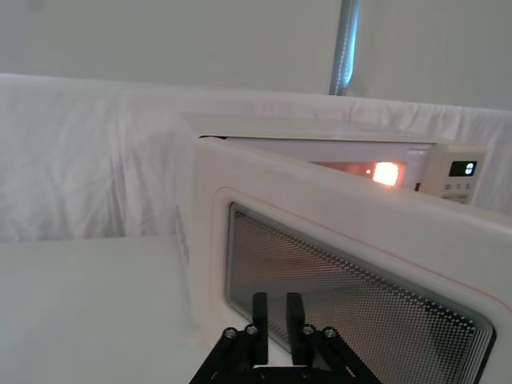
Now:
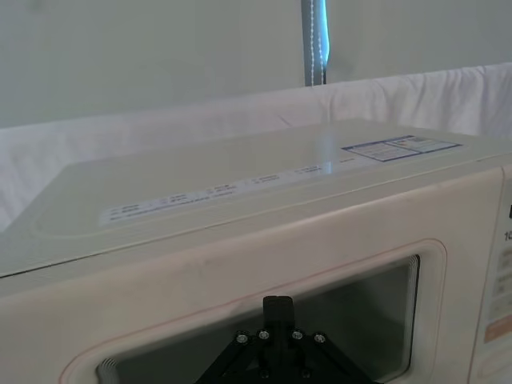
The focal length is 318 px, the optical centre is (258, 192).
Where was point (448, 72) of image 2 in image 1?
[436, 106]
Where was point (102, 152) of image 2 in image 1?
[190, 111]
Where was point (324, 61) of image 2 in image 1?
[346, 81]
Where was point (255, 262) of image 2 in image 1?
[324, 156]
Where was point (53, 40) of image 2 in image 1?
[152, 26]
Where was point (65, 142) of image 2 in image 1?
[167, 99]
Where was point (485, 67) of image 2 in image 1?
[463, 108]
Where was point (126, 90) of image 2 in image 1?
[195, 74]
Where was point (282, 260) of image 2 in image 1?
[335, 159]
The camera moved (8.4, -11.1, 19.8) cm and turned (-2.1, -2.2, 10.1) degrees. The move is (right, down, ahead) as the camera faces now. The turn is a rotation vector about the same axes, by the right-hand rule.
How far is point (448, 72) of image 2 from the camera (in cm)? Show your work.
In image 1: (436, 106)
Lens distortion: small
Corrected for the turn = (436, 106) rotated by (2.1, 2.2, -10.1) degrees = (435, 59)
Disparity in x = 435 - 448 = -13 px
Pixels from centre = 435 - 258 = 177 px
Depth = (focal length * move right - pixels from centre * move ahead) / disparity = (318 * 8.4 - 177 * 19.8) / (-13) = (2671.2 - 3504.6) / (-13) = -833.4 / (-13) = 64.1 cm
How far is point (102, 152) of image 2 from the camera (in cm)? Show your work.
In image 1: (190, 111)
Lens distortion: small
Corrected for the turn = (190, 111) rotated by (2.1, 2.2, -10.1) degrees = (188, 111)
Disparity in x = 188 - 102 = 86 px
Pixels from centre = 188 - 258 = -70 px
Depth = (focal length * move right - pixels from centre * move ahead) / disparity = (318 * 8.4 - (-70) * 19.8) / 86 = (2671.2 - (-1386)) / 86 = 4057.2 / 86 = 47.2 cm
